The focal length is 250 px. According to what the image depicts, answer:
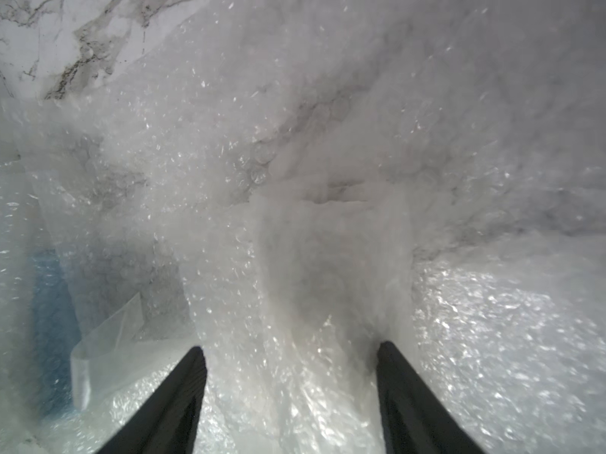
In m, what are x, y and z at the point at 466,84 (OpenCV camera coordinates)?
(0.079, -0.065, 0.130)

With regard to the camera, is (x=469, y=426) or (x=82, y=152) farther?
(x=82, y=152)

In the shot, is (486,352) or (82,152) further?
(82,152)

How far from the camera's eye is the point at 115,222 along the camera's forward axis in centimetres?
21.3

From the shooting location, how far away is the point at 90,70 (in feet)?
0.635

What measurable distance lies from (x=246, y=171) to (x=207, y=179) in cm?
3.2

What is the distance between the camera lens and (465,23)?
0.126m

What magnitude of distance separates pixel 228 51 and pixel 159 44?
0.059 meters

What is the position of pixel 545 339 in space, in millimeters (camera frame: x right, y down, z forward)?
(120, 52, 140)

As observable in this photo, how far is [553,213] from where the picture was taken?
130mm

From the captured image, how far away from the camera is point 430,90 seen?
0.134 metres

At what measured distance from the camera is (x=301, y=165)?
0.522 feet

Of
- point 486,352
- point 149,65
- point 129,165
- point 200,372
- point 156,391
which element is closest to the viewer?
point 156,391

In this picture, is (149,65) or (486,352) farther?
(149,65)

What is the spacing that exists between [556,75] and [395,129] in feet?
0.219

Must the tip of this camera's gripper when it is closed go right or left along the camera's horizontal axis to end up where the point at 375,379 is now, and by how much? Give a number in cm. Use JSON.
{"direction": "right", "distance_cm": 3.7}

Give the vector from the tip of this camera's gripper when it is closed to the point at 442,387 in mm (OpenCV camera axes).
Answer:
(88, 39, 62)

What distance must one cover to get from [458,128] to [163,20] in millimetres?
201

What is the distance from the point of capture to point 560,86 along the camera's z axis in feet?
0.397

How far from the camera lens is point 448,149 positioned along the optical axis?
136mm

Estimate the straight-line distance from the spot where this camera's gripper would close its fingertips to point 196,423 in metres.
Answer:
0.036

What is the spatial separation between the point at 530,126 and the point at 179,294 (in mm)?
242

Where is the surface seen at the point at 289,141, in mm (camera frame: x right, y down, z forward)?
(-9, -51, 158)

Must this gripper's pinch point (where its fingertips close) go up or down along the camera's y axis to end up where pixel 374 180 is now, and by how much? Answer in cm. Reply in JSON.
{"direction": "up", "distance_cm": 7.3}

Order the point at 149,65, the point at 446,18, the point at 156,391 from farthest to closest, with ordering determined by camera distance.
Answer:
1. the point at 149,65
2. the point at 446,18
3. the point at 156,391

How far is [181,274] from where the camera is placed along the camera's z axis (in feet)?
0.659

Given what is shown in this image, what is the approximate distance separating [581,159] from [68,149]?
35.4 centimetres
